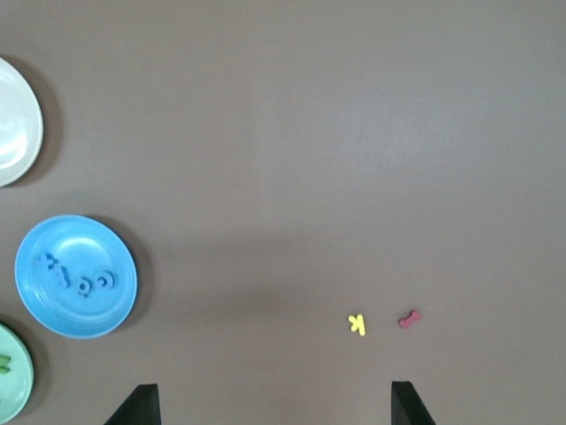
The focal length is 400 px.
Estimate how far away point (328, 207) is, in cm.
60.1
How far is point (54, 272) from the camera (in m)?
0.631
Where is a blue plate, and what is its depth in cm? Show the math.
Pixel: (76, 306)
Edges: (14, 277), (136, 277)
Apparent size = 136 − 14 = 122 px
Actual size ≈ 19.7 cm
Depth = focal length × actual size / apparent size = 400 × 19.7 / 122 = 64.6 cm
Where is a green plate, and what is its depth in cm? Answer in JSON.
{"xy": [15, 393], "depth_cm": 67.2}
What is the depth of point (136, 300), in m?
0.644
